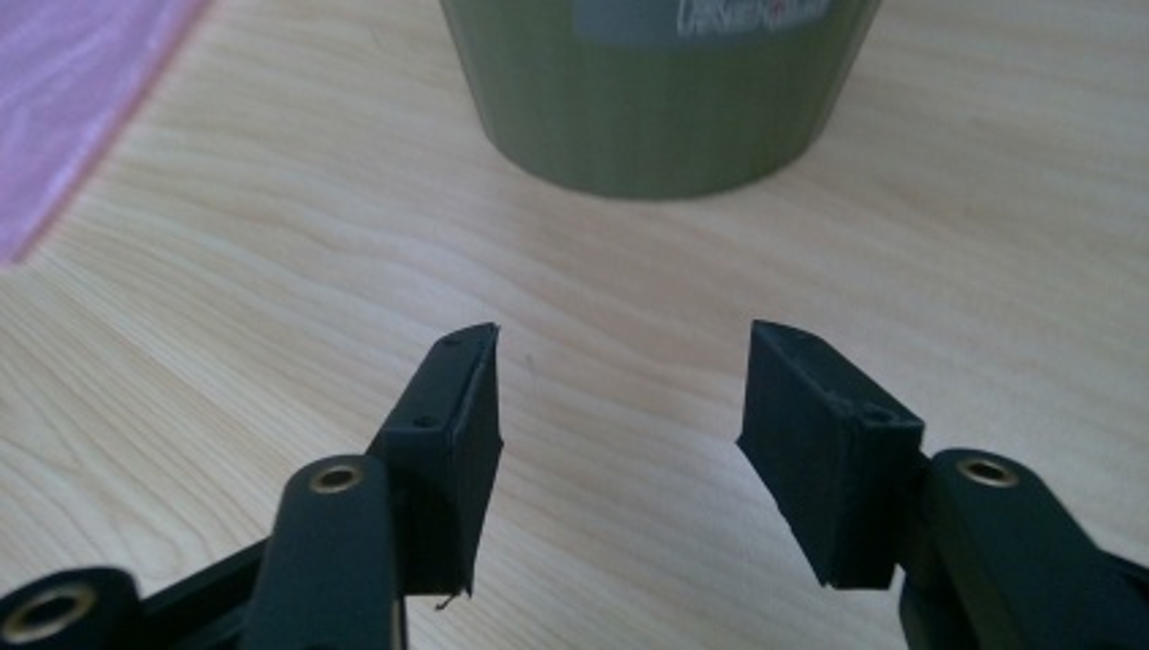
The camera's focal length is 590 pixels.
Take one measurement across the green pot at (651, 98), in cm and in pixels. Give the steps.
True size ≈ 13.8 cm
Opposite edges: (475, 98), (836, 98)
Size in pixels = 836 - 475 = 361 px
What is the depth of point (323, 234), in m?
0.233
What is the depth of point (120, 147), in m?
0.277
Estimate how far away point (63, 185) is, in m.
0.264
